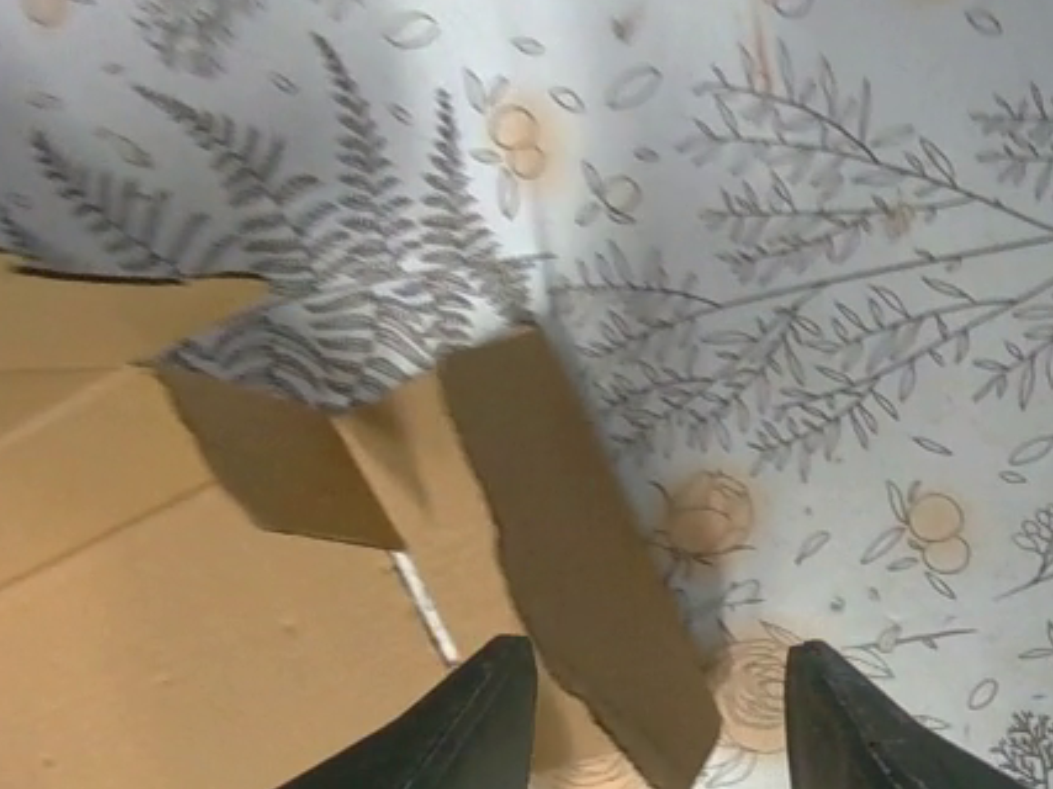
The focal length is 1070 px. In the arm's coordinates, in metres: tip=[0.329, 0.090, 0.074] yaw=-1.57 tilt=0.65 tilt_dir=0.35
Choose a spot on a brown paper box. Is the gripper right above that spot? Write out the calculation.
Brown paper box: pixel (3, 560)
Spot straight below the gripper: (749, 529)
Offset right in the picture ≈ -0.172 m
Offset up in the picture ≈ -0.014 m
Picture right, in the arm's axes = (cos(yaw), sin(yaw)) = (cos(-1.57), sin(-1.57)) = (0.001, -1.000)
Picture up, in the arm's axes = (-sin(yaw), cos(yaw)) = (1.000, 0.001)
Move = offset right × picture right + offset up × picture up = -0.172 × (0.001, -1.000) + (-0.014) × (1.000, 0.001) = (-0.014, 0.172) m
Target = tip + move = (0.329, 0.090) + (-0.014, 0.172) = (0.315, 0.262) m
Length of the move = √((-0.014)² + 0.172²) = 0.173 m
Lined up (within 0.02 m)? 0.173 ≥ 0.02, so no
